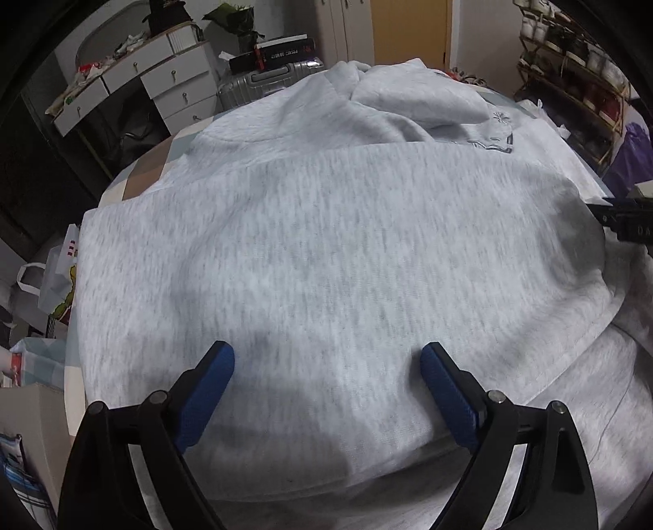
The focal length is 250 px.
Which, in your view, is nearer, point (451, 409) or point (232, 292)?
point (451, 409)

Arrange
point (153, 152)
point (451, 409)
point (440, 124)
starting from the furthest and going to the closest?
point (153, 152) > point (440, 124) > point (451, 409)

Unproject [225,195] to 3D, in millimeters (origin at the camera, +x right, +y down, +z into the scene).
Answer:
(-58, -48, 133)

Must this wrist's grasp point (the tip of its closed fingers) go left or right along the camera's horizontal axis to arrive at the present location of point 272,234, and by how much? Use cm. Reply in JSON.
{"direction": "left", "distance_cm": 2.6}

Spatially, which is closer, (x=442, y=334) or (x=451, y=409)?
(x=451, y=409)

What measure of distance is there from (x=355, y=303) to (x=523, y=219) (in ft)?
0.405

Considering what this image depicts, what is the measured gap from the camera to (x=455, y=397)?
69 mm

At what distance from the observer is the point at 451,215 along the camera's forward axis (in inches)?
4.68

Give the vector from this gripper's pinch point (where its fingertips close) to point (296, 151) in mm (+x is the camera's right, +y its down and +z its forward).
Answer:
(-22, -129, 39)

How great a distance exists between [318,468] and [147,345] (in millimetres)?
101

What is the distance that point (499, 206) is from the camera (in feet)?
0.400

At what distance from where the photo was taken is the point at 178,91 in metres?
0.790

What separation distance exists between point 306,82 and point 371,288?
23.7cm

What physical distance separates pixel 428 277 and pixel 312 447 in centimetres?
8.9

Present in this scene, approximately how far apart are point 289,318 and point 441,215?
92 mm

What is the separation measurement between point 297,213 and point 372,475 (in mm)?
122

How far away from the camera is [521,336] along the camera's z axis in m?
0.091

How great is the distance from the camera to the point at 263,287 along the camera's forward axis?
0.359 feet

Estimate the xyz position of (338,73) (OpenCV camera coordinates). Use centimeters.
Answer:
(1.2, -18.5, 17.2)

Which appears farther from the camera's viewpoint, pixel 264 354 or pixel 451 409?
pixel 264 354

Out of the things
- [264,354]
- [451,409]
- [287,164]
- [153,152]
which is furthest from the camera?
[153,152]

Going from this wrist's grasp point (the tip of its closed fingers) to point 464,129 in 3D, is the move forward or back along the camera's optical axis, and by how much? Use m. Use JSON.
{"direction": "forward", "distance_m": 0.050}

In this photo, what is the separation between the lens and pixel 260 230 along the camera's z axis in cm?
11.9

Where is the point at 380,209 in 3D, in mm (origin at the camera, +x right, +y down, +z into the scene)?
(28, -34, 121)

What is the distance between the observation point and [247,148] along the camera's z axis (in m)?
0.182

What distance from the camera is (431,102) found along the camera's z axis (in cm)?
15.9

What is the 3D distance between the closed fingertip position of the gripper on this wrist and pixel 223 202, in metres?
0.098
